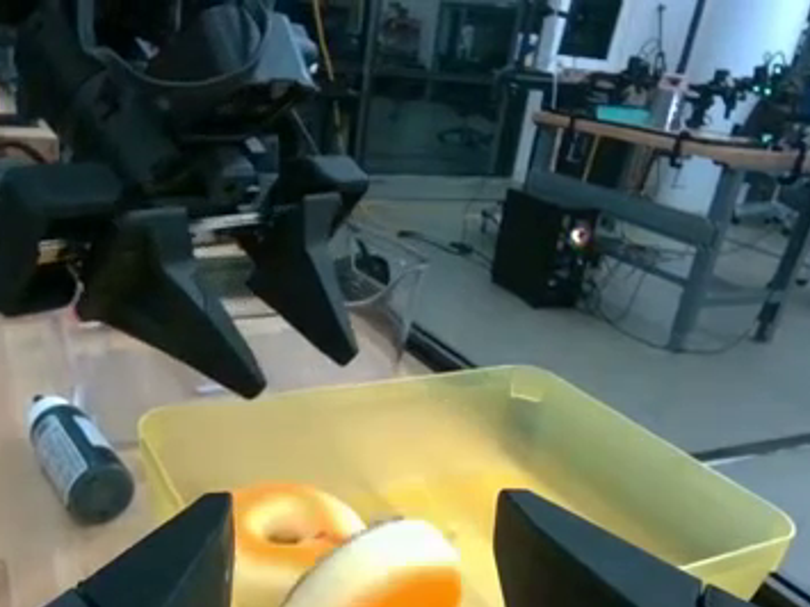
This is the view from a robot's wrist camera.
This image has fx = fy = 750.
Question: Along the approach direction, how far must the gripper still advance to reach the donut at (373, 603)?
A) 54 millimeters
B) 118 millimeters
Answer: B

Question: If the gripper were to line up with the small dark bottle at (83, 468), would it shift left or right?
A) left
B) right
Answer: A

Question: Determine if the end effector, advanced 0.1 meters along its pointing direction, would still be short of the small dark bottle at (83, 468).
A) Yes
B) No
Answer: A

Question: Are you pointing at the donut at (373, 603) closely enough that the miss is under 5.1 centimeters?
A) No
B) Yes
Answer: A

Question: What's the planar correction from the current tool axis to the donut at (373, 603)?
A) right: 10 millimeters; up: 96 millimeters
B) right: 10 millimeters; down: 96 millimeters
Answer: B

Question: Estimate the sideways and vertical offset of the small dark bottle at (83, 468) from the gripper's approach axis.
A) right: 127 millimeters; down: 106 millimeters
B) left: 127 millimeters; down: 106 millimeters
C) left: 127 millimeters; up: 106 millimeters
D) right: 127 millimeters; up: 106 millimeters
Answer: B

